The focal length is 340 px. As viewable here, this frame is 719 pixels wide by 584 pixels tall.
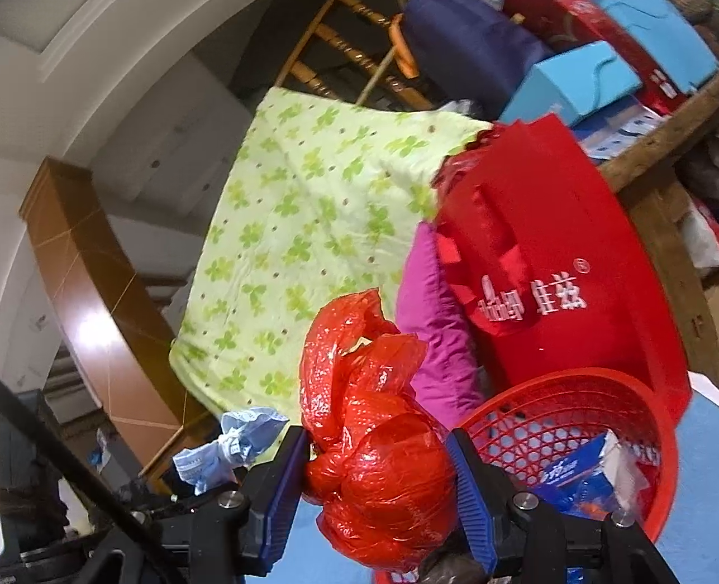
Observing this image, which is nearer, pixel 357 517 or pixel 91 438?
pixel 357 517

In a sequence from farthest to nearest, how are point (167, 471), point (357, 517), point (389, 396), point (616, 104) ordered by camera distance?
1. point (167, 471)
2. point (616, 104)
3. point (389, 396)
4. point (357, 517)

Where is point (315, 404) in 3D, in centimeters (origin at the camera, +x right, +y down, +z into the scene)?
(-1.6, 4.0, 11.9)

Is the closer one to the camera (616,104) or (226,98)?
(616,104)

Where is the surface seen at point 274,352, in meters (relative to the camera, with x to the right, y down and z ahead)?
(-0.329, 0.225, 1.279)

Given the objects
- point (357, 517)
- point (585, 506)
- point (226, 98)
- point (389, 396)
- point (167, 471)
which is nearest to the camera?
point (357, 517)

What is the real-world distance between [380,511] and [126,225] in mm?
3462

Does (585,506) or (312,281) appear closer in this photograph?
(585,506)

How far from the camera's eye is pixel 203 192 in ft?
11.337

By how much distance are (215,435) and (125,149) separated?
7.994ft

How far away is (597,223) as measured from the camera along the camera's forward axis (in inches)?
9.24

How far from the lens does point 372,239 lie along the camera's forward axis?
0.935m

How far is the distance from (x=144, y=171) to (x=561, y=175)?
129.58 inches

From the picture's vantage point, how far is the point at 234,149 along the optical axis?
3.342m

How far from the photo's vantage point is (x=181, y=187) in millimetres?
3117

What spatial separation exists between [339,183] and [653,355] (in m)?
0.892

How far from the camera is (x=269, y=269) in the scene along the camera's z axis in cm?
132.3

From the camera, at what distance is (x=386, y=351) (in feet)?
0.427

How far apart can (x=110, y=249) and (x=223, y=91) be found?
1.861m

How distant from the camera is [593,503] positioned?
18.1 cm

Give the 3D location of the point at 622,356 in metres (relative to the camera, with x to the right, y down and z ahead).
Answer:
(0.238, 0.049, 0.240)

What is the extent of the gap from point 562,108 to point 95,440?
5.753 metres

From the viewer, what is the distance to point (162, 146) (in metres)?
2.507
